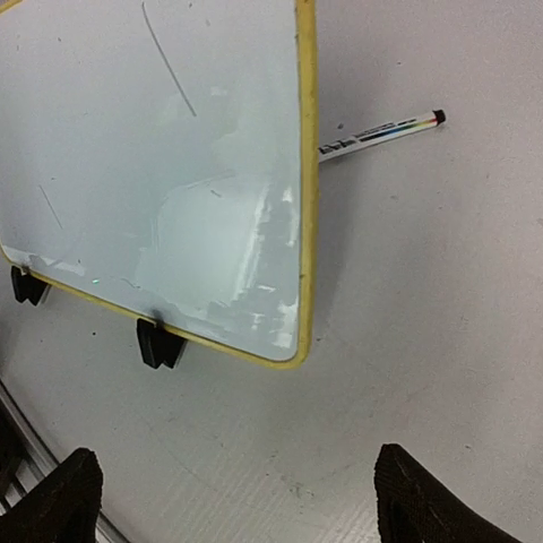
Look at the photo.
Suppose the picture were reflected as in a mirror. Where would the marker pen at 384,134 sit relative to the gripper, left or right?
left
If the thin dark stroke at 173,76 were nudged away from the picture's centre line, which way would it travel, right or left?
left
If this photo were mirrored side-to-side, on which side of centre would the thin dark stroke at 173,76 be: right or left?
right
